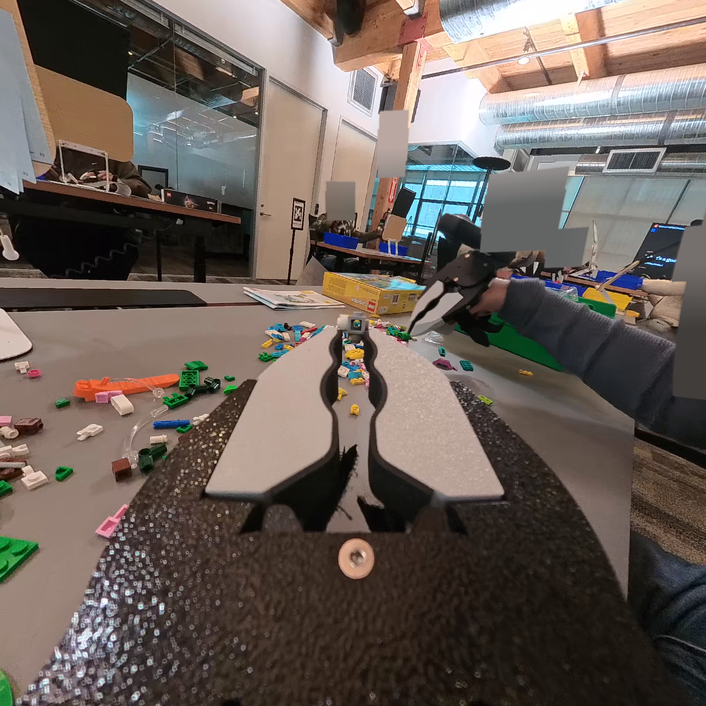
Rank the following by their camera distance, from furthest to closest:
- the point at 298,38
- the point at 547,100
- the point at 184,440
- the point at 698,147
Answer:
the point at 698,147
the point at 547,100
the point at 298,38
the point at 184,440

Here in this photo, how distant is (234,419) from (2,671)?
0.126 meters

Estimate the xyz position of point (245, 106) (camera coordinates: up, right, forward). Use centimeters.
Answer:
(288.3, -125.3, 346.4)

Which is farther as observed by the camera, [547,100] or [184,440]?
[547,100]

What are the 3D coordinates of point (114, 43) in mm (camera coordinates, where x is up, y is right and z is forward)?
(1131, -873, 1082)

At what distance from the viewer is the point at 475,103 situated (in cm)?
430.2

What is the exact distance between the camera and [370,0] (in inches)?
135.38

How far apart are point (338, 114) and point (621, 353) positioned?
17.043ft

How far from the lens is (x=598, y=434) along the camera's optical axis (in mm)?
351

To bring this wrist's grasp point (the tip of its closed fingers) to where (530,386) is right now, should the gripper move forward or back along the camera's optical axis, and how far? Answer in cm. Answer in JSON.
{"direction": "forward", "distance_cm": 31.1}

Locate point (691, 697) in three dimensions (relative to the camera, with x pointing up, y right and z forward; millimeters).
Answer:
(-241, 237, 207)

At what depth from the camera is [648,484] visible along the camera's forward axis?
4.889 feet

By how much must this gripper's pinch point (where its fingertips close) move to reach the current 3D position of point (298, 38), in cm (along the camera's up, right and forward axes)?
(372.7, -64.8, 337.0)

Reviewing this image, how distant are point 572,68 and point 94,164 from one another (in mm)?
5858

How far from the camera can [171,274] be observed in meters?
3.591

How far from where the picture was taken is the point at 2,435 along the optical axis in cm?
19.0

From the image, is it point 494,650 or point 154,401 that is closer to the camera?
point 494,650

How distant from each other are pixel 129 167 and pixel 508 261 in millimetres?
2238

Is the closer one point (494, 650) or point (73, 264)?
point (494, 650)

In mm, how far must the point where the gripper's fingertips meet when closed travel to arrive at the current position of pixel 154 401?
206

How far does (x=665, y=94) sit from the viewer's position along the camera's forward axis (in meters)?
3.173

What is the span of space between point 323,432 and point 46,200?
6.166 ft

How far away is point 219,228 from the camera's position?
3.826 m

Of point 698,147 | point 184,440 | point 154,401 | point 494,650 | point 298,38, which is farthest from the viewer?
point 698,147

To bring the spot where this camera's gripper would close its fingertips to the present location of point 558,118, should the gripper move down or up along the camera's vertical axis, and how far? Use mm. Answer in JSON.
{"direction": "up", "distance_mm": 3110}

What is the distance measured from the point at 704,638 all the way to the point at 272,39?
16.517 feet

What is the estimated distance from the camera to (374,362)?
10.4cm
